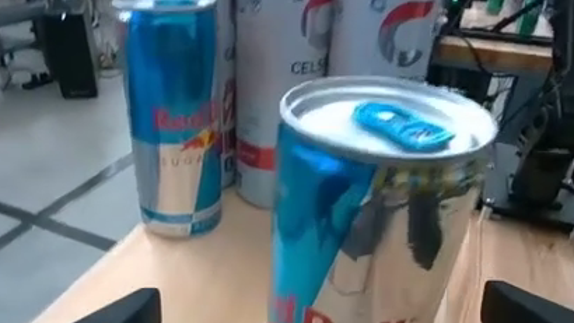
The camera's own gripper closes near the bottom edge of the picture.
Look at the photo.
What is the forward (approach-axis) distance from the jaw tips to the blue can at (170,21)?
139 millimeters
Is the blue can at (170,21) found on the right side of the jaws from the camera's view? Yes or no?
no
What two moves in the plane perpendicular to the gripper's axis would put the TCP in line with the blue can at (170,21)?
58 millimeters left; 75 millimeters up
